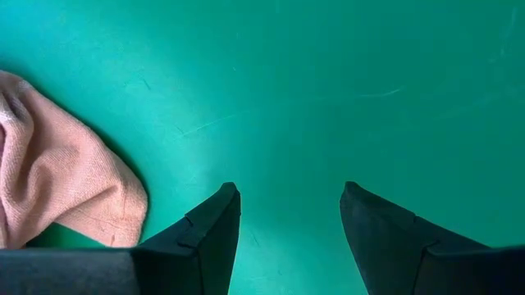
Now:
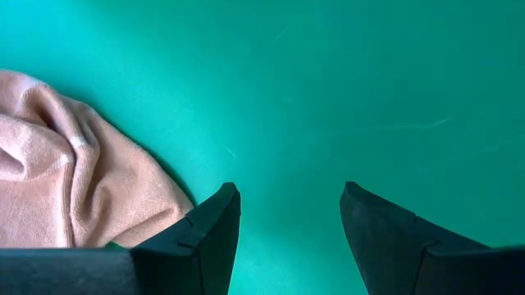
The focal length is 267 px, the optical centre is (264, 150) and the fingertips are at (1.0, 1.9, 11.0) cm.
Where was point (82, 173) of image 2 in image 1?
[12, 152]
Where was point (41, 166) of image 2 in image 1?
out of view
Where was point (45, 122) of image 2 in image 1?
out of view
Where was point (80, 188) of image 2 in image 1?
[10, 167]
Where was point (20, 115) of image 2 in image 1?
out of view
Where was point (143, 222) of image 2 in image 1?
[87, 201]
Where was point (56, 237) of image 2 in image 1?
out of view
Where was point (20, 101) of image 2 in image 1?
out of view
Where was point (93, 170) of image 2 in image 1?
[25, 147]
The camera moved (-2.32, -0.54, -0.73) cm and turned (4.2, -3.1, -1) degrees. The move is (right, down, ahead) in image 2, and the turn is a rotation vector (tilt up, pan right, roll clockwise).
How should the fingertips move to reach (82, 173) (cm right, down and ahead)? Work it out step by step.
In image 1: (12, 152)
Lens distortion: small
With the camera's turn undone = (12, 152) rotated by (-4.2, 3.1, 1) degrees = (37, 167)
Disparity in x = 37 − 82 = -45 px
Pixels from centre = 37 − 264 = -227 px
Depth = (focal length × move right − pixels from centre × move ahead) / disparity = (267 × (-2.32) − (-227) × (-0.73)) / (-45) = (-619.44 − 165.71) / (-45) = -785.15 / (-45) = 17.4 cm
Right of the camera = (x − centre x) × depth / focal length = (82 − 264) × 17.4 / 267 = -11.9 cm
Down from the camera = (y − centre y) × depth / focal length = (173 − 150) × 17.4 / 267 = 1.5 cm
Offset = (right, down, depth) − fingertips = (-11.9, 1.5, 17.4) − (1.0, 1.9, 11.0) = (-12.9, -0.4, 6.4) cm
Between the fingers? no
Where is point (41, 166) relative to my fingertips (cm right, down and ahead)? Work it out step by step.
In image 1: out of view, so can't triangulate
Depth by eye ≈ 17.0 cm
Right of the camera ≈ -14.5 cm
Down from the camera ≈ 1.0 cm
Offset = (right, down, depth) − fingertips = (-14.5, 1.0, 17.0) − (1.0, 1.9, 11.0) = (-15.5, -0.9, 6.0) cm
Between the fingers? no
